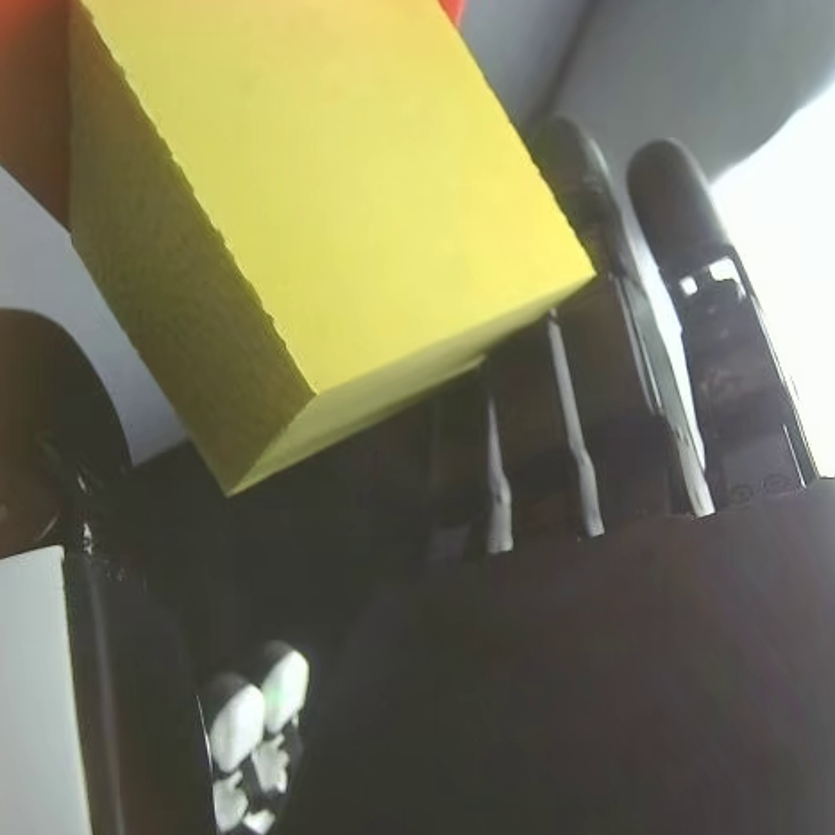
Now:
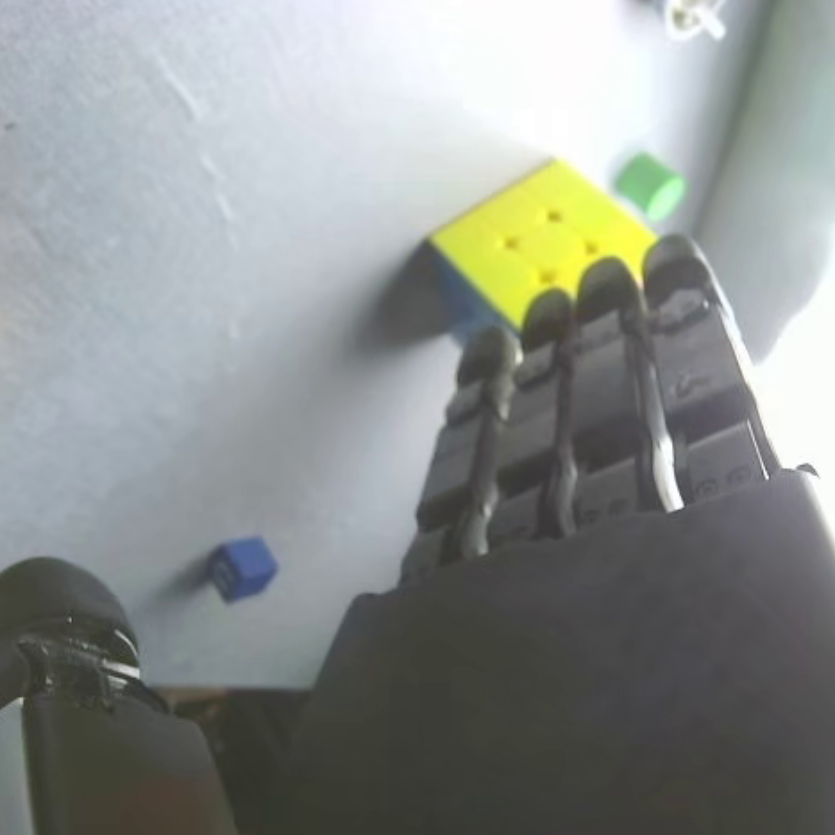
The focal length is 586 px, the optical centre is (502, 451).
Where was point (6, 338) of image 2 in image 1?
out of view
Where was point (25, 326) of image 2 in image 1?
out of view
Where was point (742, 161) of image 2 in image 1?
out of view
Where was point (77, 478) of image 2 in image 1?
out of view
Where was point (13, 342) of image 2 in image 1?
out of view
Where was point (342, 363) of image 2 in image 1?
out of view
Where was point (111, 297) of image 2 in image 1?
out of view
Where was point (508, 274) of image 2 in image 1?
out of view
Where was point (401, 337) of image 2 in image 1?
out of view
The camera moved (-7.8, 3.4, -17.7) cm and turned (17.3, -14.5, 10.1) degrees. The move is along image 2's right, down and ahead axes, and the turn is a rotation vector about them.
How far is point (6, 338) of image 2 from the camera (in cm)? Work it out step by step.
Match in image 1: out of view, so can't triangulate
Depth by eye ≈ 21.0 cm
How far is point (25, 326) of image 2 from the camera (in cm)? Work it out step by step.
Match in image 1: out of view, so can't triangulate
Depth by eye ≈ 21.2 cm
